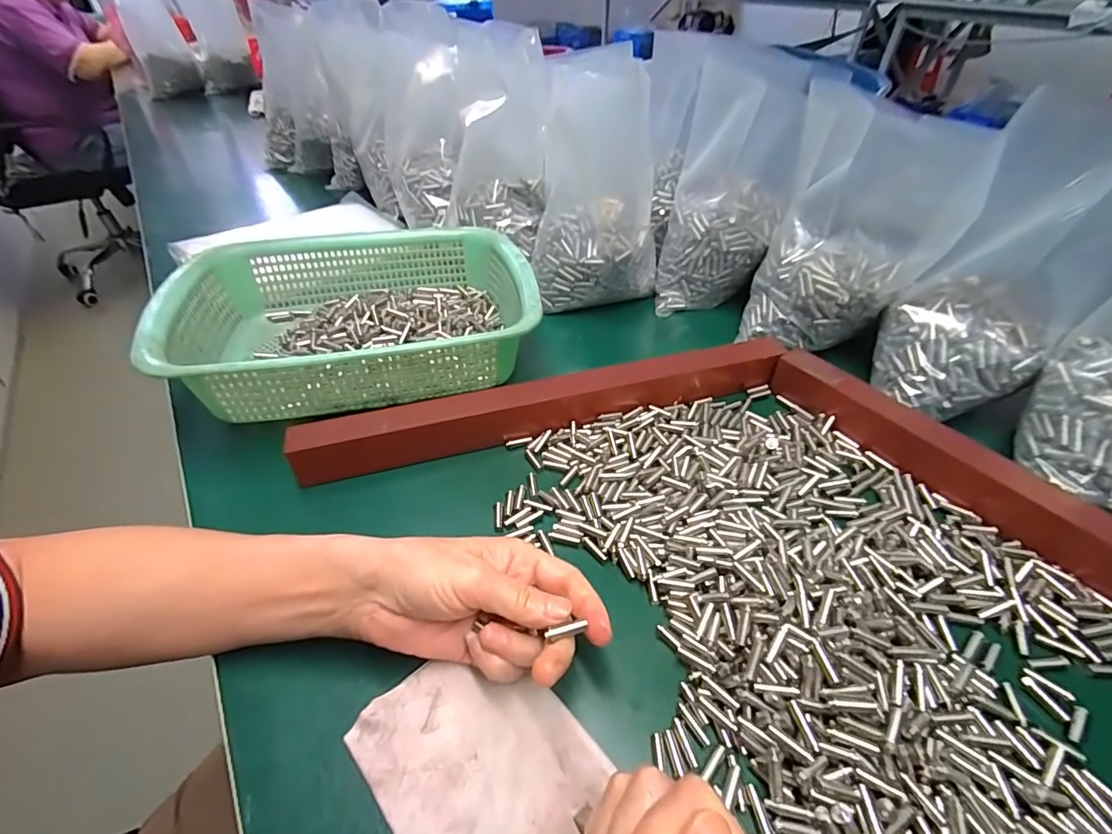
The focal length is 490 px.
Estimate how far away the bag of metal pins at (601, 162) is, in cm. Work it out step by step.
Opposite edges: (589, 48), (594, 305)
True size ≈ 26.1 cm
Size in the image = √((594 − 589)² + (305 − 48)²) = 257 px
Depth = focal length × true size ÷ size in the image = 490 × 26.1 ÷ 257 = 49.8 cm
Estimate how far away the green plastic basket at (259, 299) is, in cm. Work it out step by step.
Opposite edges: (133, 340), (541, 309)
True size ≈ 37.3 cm
Size in the image = √((541 − 133)² + (340 − 309)²) = 409 px
Depth = focal length × true size ÷ size in the image = 490 × 37.3 ÷ 409 = 44.7 cm
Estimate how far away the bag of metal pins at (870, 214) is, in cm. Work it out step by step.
Opposite edges: (889, 101), (814, 350)
True size ≈ 22.4 cm
Size in the image = √((889 − 814)² + (350 − 101)²) = 260 px
Depth = focal length × true size ÷ size in the image = 490 × 22.4 ÷ 260 = 42.2 cm
